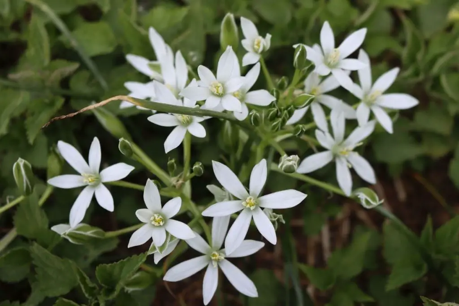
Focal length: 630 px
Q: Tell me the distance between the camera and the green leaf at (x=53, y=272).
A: Roughly 10.2 in.
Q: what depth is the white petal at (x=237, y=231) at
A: Roughly 9.1 in.
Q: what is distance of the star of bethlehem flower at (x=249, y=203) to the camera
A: Roughly 9.2 in.
